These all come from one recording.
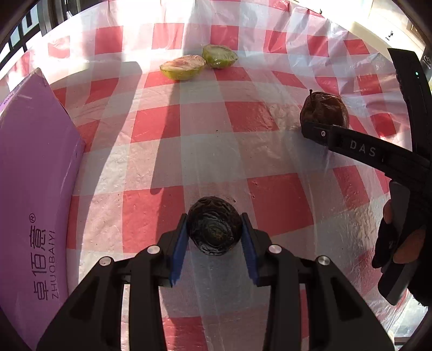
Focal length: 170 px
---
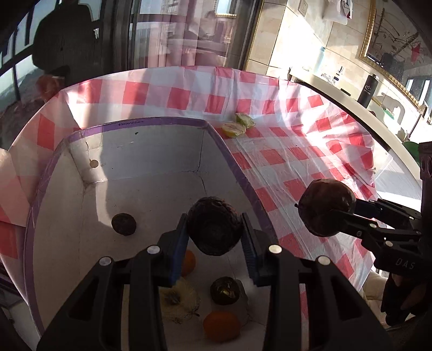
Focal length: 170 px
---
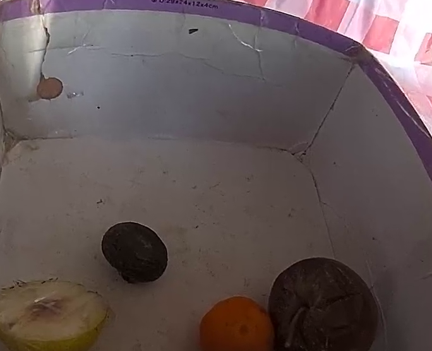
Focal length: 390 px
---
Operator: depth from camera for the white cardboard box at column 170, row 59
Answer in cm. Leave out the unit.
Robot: 25.1
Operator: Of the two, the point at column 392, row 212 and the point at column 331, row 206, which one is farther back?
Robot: point at column 331, row 206
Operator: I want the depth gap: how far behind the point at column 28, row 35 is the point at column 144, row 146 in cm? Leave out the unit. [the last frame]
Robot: 8.3
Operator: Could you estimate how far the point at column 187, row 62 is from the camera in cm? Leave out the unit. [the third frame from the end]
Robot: 19.7
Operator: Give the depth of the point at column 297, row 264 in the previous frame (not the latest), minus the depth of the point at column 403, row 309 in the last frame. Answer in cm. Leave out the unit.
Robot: -14.3
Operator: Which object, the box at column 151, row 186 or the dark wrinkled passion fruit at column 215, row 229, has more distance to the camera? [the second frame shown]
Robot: box
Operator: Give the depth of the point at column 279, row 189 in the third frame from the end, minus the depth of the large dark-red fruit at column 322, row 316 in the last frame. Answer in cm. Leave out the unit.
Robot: -3.2
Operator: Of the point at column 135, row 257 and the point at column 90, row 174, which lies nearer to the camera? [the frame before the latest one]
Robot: point at column 135, row 257
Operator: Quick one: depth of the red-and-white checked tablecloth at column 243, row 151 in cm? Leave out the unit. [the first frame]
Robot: 16.4
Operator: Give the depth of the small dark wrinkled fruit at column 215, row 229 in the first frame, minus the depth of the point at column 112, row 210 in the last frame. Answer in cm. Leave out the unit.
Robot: -14.4
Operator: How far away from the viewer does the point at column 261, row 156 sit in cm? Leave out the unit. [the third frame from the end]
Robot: 16.2
